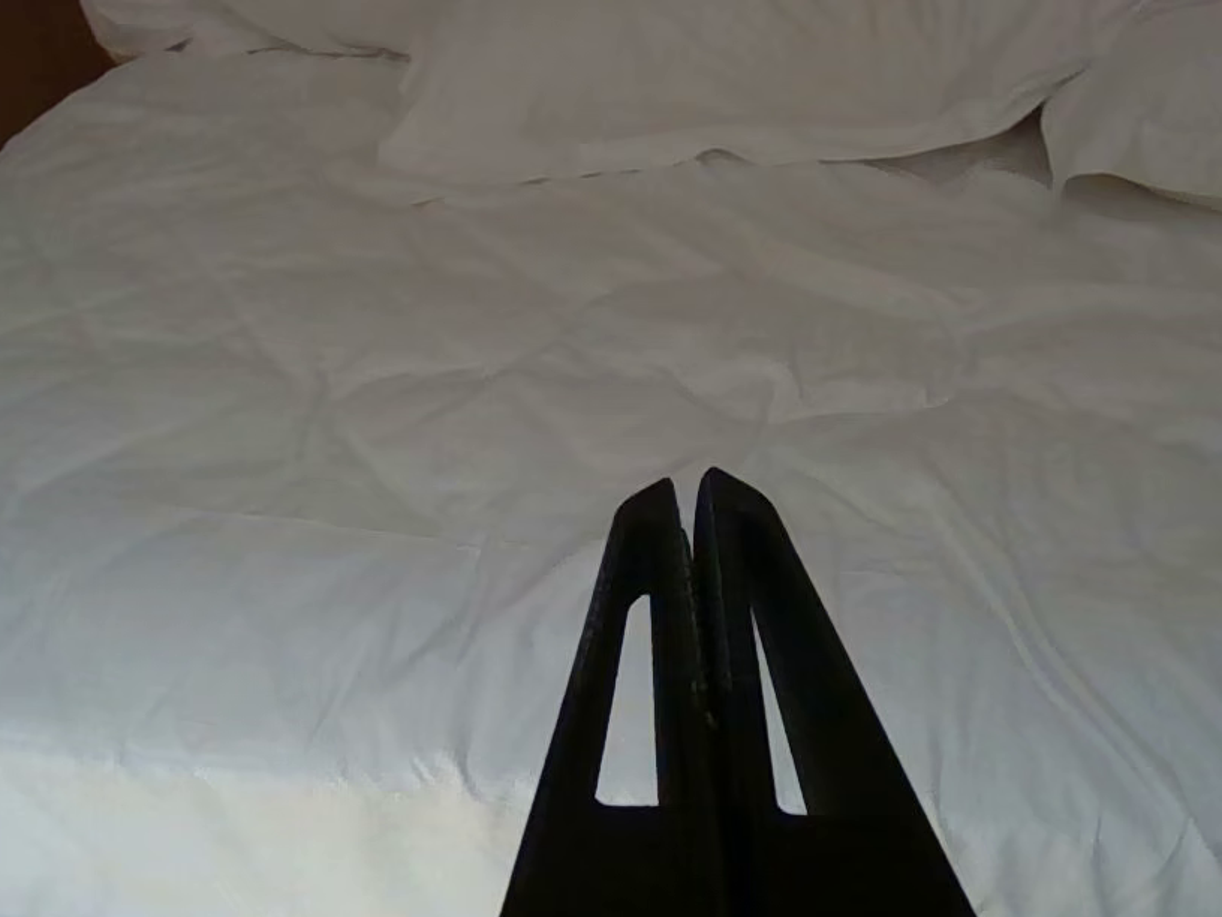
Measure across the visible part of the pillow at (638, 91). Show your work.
Actual size ≈ 59.9 cm
Endpoints: (405, 91), (1050, 91)
Apparent size = 1050 - 405 = 645 px
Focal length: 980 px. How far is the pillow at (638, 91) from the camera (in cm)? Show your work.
Distance from the camera = focal length × actual size / apparent size = 980 × 59.9 / 645 = 91.0 cm
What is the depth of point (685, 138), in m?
0.918
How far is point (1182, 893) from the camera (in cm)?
46.4
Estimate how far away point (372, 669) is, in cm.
51.6
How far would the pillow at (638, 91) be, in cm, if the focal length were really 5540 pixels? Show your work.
Distance from the camera = focal length × actual size / apparent size = 5540 × 59.9 / 645 = 514.5 cm
